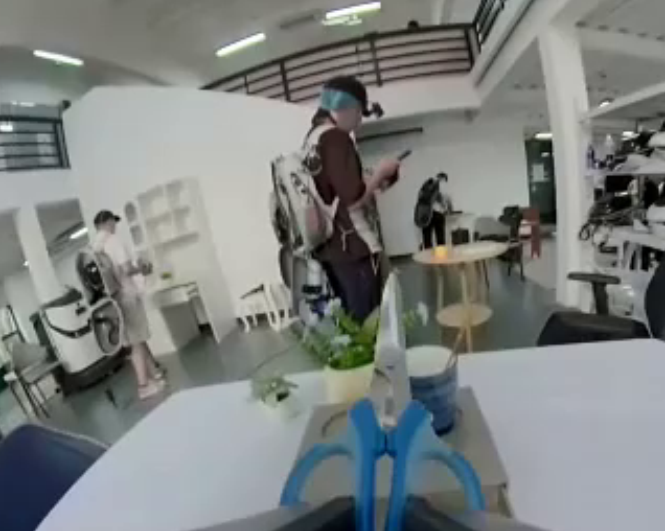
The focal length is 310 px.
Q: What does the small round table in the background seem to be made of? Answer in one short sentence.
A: It seems to be made of light-coloured wood.
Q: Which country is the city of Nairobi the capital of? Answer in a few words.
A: Kenya.
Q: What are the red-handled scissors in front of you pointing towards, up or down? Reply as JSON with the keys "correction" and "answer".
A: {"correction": "The handles are blue, not red.", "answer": "up"}
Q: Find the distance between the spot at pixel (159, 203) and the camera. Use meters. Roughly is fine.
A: 3.85
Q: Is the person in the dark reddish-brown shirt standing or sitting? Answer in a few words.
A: Standing up.
